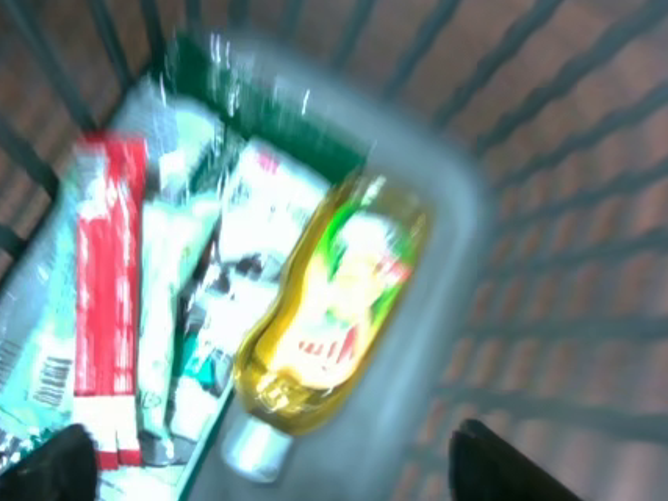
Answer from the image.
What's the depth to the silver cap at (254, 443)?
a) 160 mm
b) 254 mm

b

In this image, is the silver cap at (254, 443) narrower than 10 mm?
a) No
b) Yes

a

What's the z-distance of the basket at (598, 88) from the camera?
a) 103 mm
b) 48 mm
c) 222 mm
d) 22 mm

c

